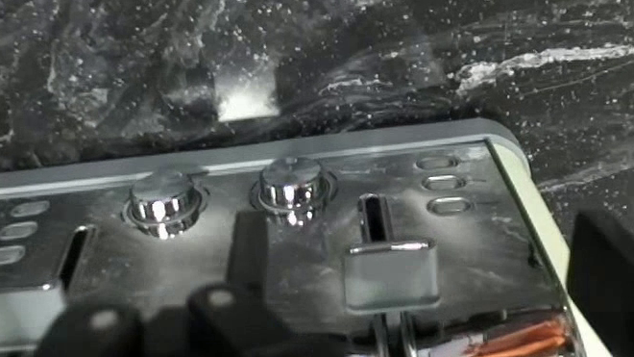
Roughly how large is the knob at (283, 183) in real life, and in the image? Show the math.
True size ≈ 2.6 cm
Edge pixels: (259, 183), (325, 183)
Apparent size = 325 − 259 = 66 px
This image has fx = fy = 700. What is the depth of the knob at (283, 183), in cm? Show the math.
Distance = focal length × true size / apparent size = 700 × 2.6 / 66 = 27.6 cm
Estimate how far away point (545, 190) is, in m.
0.357
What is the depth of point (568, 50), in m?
0.324
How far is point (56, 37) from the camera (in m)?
0.315
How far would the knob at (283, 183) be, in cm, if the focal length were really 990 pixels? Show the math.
Distance = focal length × true size / apparent size = 990 × 2.6 / 66 = 39.0 cm
